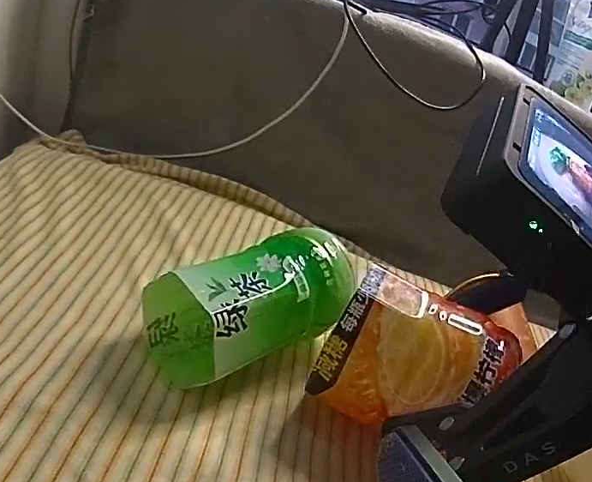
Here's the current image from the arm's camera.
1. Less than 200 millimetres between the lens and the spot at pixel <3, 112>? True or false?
false
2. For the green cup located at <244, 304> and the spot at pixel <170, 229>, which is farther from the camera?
the spot at pixel <170, 229>
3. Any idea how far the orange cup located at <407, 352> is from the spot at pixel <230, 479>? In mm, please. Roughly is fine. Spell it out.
one hundred one millimetres
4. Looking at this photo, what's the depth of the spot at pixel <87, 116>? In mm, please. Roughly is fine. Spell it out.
four hundred seventy-nine millimetres
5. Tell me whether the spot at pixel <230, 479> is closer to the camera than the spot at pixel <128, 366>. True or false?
true
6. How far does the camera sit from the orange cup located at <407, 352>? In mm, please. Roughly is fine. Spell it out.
two hundred forty-five millimetres
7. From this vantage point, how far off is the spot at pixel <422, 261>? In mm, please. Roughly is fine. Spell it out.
five hundred eleven millimetres
